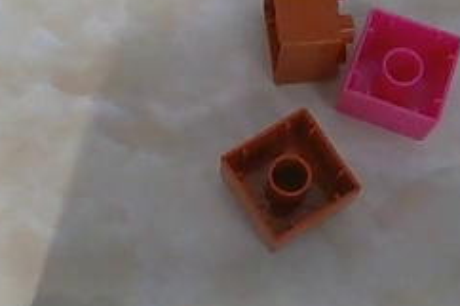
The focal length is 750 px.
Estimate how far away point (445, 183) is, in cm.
25.2
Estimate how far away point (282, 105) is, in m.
0.26
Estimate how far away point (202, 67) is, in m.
0.26
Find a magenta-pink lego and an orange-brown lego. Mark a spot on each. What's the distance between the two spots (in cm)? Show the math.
Magenta-pink lego: pixel (403, 63), depth ≈ 24.5 cm
Orange-brown lego: pixel (310, 35), depth ≈ 23.2 cm
Gap in the image plane ≈ 3.2 cm
Depth gap = 24.5 - 23.2 = 1.3 cm
Total distance = √(gap in the image plane² + depth gap²) = √(3.2² + 1.3²) = 3.5 cm
